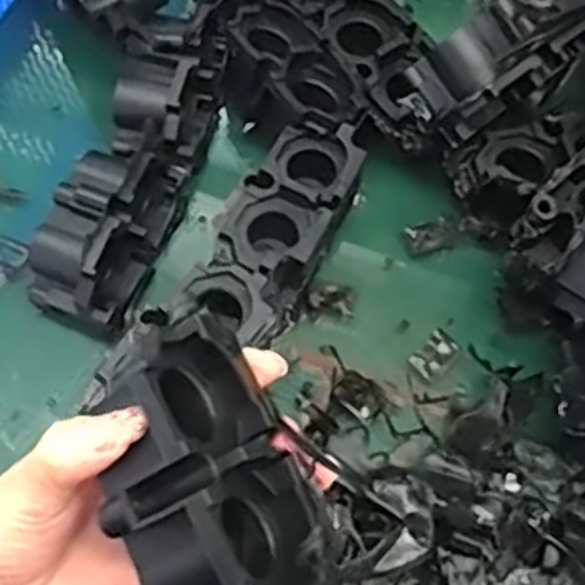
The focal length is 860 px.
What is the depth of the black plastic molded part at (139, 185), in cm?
47.7
